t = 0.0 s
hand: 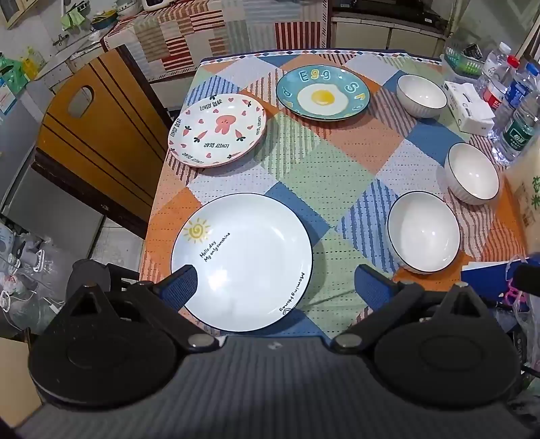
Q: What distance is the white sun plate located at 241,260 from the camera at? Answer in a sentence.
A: The white sun plate located at 241,260 lies at roughly 362 mm from the camera.
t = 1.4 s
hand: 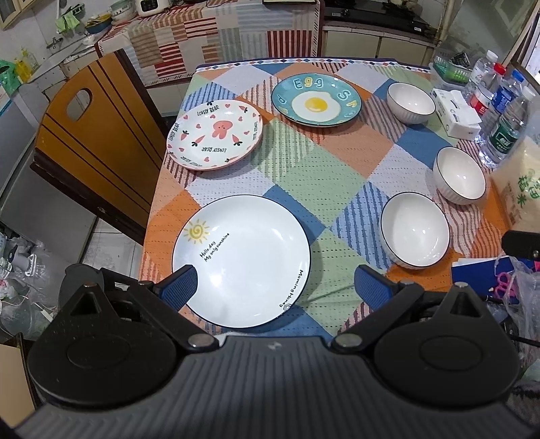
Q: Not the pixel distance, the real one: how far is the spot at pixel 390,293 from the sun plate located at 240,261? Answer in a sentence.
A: distance from the spot at pixel 390,293 to the sun plate located at 240,261 is roughly 297 mm
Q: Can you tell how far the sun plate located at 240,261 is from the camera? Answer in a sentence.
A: The sun plate located at 240,261 appears at a camera distance of 373 mm.
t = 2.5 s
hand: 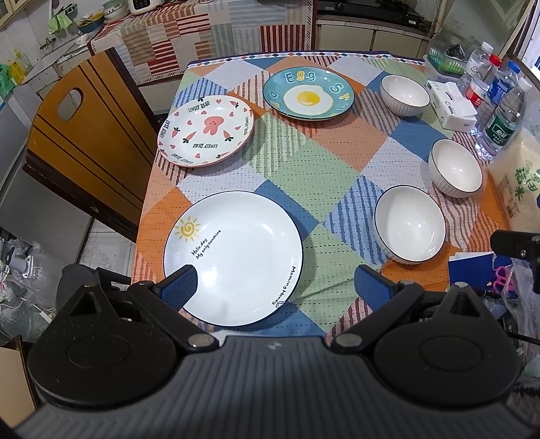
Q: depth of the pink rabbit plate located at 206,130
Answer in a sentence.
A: In this image, the depth of the pink rabbit plate located at 206,130 is roughly 490 mm.
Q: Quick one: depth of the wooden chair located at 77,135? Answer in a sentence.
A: The camera sees the wooden chair located at 77,135 at a depth of 437 mm.
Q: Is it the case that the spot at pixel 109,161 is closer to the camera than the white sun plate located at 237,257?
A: No
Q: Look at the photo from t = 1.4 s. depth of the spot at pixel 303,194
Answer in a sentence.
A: In camera coordinates, the spot at pixel 303,194 has a depth of 430 mm.
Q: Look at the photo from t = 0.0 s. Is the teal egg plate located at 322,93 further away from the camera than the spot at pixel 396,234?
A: Yes
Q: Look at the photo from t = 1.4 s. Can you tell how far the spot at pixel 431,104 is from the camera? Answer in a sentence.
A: The range from the camera to the spot at pixel 431,104 is 458 mm.
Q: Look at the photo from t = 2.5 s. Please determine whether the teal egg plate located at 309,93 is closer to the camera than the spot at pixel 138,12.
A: Yes
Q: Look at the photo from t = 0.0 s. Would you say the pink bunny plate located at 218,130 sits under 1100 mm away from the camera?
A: Yes
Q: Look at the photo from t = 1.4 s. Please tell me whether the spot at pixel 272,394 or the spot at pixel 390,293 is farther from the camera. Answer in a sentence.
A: Seen from the camera, of the spot at pixel 272,394 and the spot at pixel 390,293 the further one is the spot at pixel 390,293.
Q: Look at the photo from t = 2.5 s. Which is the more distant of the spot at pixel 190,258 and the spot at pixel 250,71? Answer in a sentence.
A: Of the spot at pixel 190,258 and the spot at pixel 250,71, the one sitting further away is the spot at pixel 250,71.
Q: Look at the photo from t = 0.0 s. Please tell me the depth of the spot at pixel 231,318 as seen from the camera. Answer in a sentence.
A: In camera coordinates, the spot at pixel 231,318 has a depth of 316 mm.
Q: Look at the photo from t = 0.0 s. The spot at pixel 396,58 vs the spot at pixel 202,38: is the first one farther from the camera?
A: No
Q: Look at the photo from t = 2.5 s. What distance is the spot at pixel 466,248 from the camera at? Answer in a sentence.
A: Seen from the camera, the spot at pixel 466,248 lies at a depth of 339 mm.
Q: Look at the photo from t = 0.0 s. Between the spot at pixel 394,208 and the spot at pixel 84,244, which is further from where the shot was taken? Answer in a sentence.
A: Looking at the spot at pixel 84,244 and the spot at pixel 394,208, the one further back is the spot at pixel 84,244.
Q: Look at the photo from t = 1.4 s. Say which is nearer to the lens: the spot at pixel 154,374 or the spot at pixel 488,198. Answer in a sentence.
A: Looking at the spot at pixel 154,374 and the spot at pixel 488,198, what sits nearer the lens is the spot at pixel 154,374.
